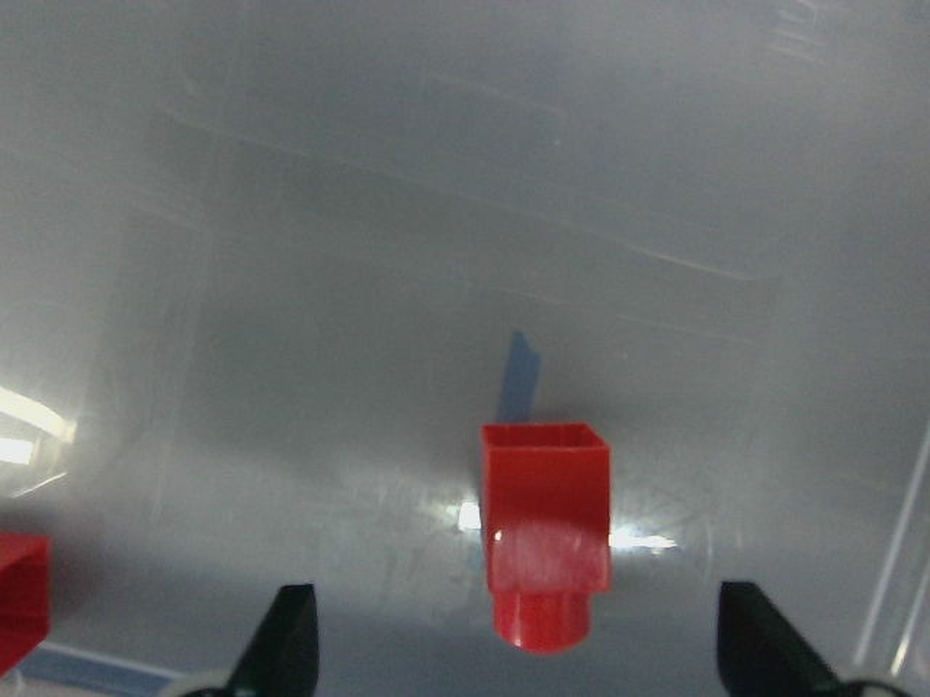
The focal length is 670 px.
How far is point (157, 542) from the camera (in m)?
0.201
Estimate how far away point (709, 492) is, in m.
0.205
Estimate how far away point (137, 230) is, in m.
0.193
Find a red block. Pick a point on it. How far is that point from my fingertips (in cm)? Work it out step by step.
Where the fingertips would meet: pixel (520, 592), depth ≈ 16.0 cm
Red block: pixel (547, 471), depth ≈ 16.7 cm
Ahead = object depth - fingertip depth = 16.7 - 16.0 = 0.7 cm
Right of the fingertips ≈ 0.7 cm
Down from the fingertips ≈ -2.8 cm
Total distance = √(ahead² + right² + down²) = √(0.7² + 0.7² + (-2.8)²) = 3.0 cm
